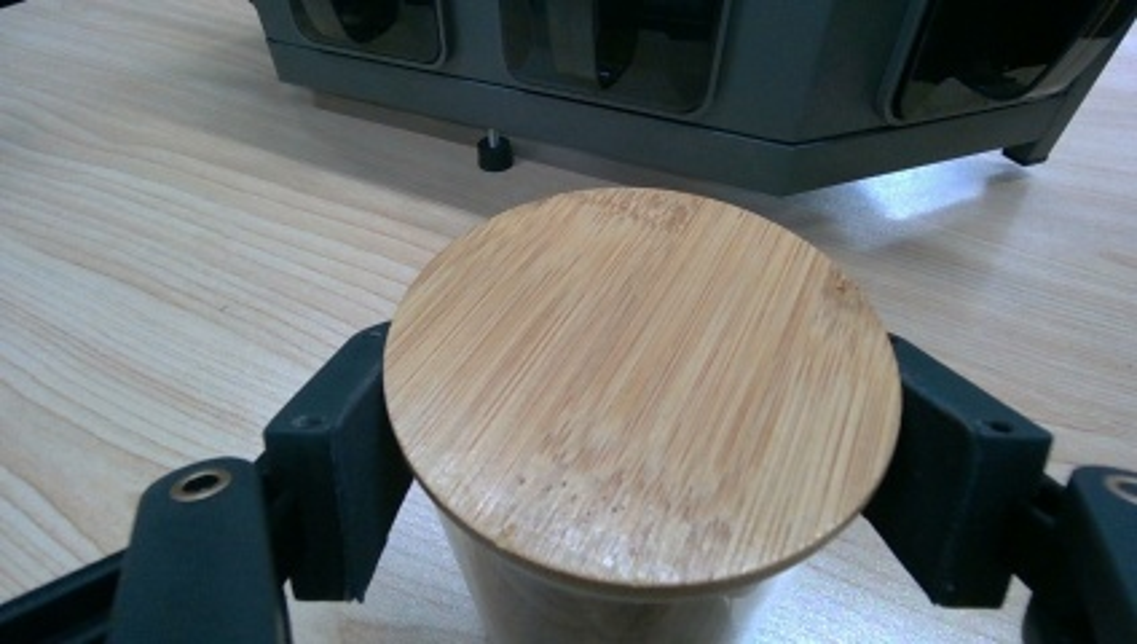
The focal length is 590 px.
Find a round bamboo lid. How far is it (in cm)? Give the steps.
Location: (642, 382)
Opposite edges: (387, 390), (899, 390)
Apparent span = 899 - 387 = 512 px
Physical span ≈ 5.4 cm
Distance = focal length * physical span / apparent span = 590 * 5.4 / 512 = 6.2 cm
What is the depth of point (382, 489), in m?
0.08
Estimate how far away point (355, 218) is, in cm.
24.2
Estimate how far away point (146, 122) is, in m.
0.30
